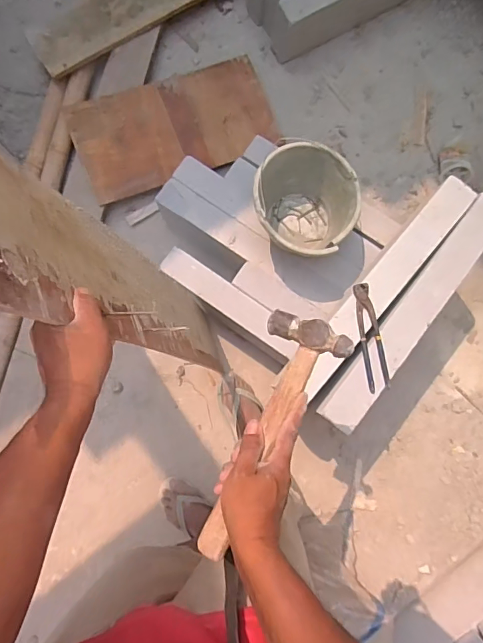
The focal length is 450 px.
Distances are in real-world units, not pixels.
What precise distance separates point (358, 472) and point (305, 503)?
171 mm

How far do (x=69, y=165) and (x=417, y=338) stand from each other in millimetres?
1091

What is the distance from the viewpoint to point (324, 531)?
1.158 metres

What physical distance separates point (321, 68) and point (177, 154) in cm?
57.6

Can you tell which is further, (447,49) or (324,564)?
(447,49)

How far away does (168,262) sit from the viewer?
3.846ft

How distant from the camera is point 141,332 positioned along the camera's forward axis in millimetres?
623

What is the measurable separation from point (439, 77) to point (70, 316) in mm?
1500

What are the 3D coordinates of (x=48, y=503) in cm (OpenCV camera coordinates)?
(-15.3, 14.4, 35.7)

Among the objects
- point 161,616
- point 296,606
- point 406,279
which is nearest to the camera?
point 296,606

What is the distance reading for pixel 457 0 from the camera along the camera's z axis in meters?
1.476

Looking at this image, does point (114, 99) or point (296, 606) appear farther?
point (114, 99)

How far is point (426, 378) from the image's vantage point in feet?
4.279

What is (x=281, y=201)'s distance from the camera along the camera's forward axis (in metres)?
1.164

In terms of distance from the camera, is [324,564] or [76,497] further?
[76,497]

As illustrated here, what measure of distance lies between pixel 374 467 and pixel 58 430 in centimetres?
108.0

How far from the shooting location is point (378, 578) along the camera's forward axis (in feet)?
4.031

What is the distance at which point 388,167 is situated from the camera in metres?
1.401

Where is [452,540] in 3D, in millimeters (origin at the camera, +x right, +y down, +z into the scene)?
(576, 599, 1234)

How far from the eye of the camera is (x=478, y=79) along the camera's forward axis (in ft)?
4.721

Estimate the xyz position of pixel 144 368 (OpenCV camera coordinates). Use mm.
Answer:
(-282, 139, 1315)

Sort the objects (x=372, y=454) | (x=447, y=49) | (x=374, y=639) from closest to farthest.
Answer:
(x=374, y=639) → (x=372, y=454) → (x=447, y=49)

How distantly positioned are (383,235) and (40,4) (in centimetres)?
134.1
